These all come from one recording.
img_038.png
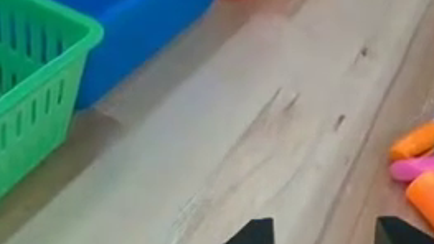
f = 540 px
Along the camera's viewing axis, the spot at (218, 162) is 24.1 cm out.
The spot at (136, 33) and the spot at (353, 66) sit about 13.7 cm from each other.
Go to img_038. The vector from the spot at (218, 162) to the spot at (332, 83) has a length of 9.8 cm.
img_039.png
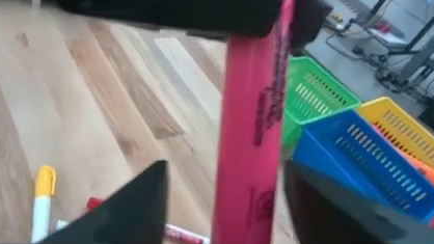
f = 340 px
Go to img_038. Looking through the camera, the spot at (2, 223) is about 20.2 cm away.
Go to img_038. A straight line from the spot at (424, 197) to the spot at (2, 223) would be 17.2 cm long.
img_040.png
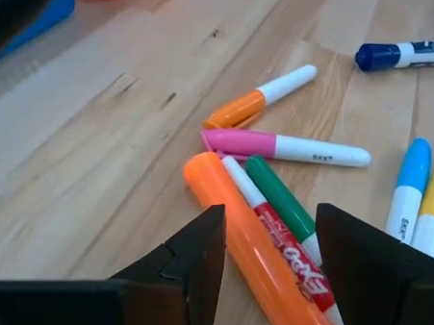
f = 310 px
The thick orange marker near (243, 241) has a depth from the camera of 11.8 cm.
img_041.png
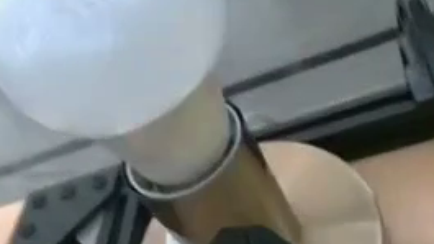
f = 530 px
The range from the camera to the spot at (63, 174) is 199.1 cm.
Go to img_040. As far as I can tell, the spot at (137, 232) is 13.4 cm from the camera.
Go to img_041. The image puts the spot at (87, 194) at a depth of 26.1 cm.
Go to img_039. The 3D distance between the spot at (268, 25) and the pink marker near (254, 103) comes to 1.9 cm.
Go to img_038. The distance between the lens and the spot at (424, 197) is 22.8 cm.
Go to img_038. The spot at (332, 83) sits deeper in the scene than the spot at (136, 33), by 5.0 cm.
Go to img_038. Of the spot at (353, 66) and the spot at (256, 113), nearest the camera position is the spot at (256, 113).
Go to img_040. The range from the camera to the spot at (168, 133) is 16.8 cm.
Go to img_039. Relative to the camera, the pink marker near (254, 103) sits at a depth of 8.7 cm.
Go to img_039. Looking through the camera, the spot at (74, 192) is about 29.2 cm away.
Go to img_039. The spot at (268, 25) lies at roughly 8.2 cm from the camera.
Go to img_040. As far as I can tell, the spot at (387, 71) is 21.2 cm from the camera.
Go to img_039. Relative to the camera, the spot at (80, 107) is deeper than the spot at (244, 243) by 26.9 cm.
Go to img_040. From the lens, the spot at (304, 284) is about 11.0 cm away.
